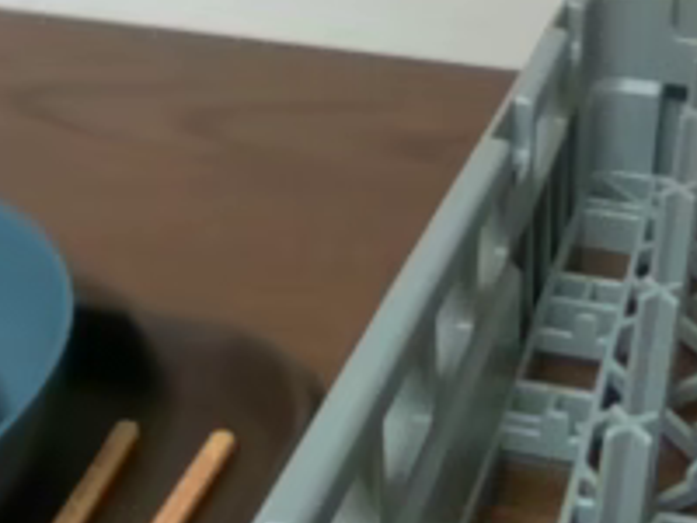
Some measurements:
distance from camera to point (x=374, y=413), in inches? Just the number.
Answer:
9.1
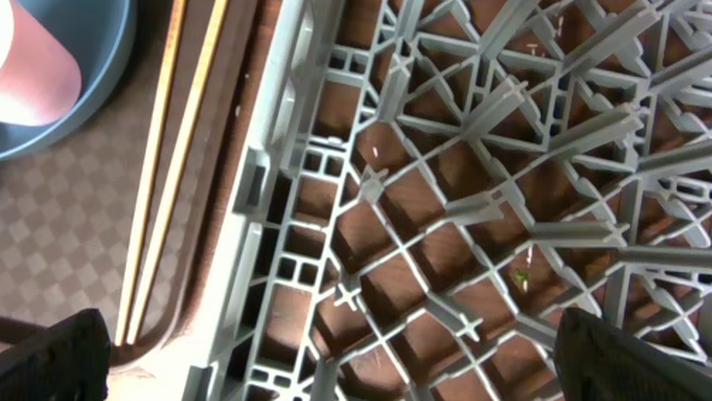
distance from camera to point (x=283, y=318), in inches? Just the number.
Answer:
11.2
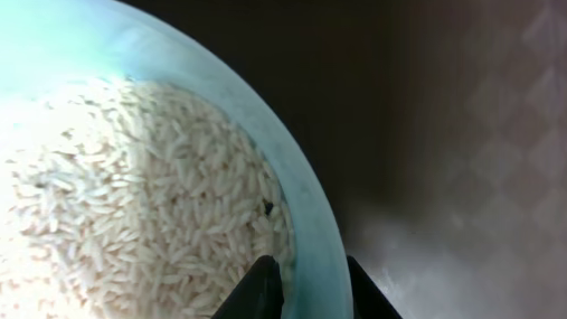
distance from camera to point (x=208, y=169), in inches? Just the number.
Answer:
3.9
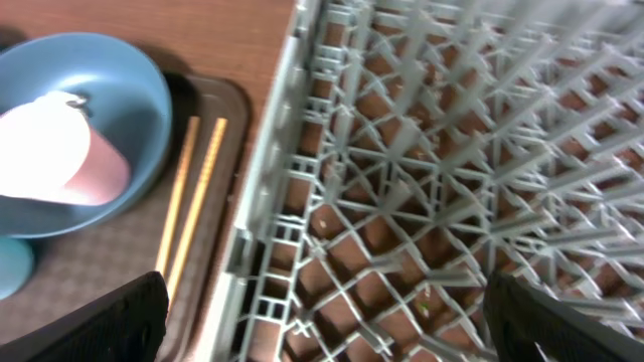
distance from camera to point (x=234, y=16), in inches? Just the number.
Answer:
15.4
